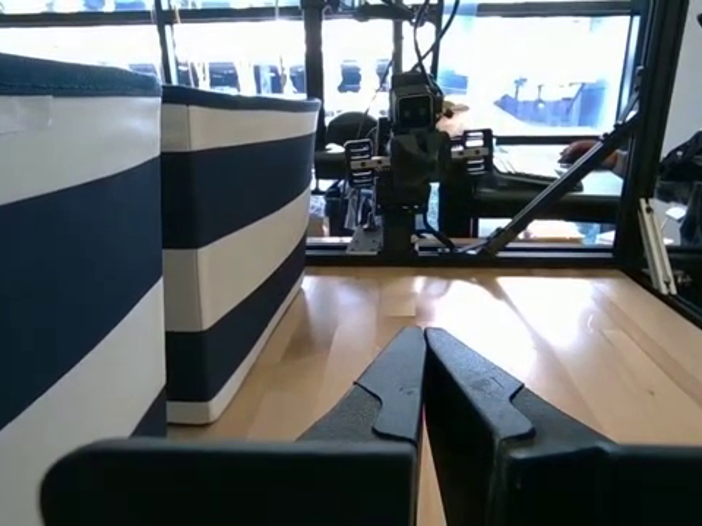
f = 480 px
Give me the depth of the spot at (338, 498). Give it in millimeters. Just the number. Answer: 36
Nearer to camera: the spot at (141, 212), or the spot at (516, 268)? Answer: spot at (141, 212)
How far is the spot at (256, 176) from where the picture was taken (millimeters)? Just the number. Answer: 383
Which is nearer to us in this shot, the spot at (18, 222) or the spot at (429, 405)? Answer: spot at (429, 405)
Checking: how far is the spot at (429, 405) from the spot at (141, 212) (millimeters)? Just the number. Answer: 183
Depth estimate for the spot at (125, 176), please. Give it in millimeters. Just the number. Answer: 204
Please compute the straight-line distance between the spot at (516, 268) and the spot at (125, 176). Give it in millimeters. Just the number. Answer: 664
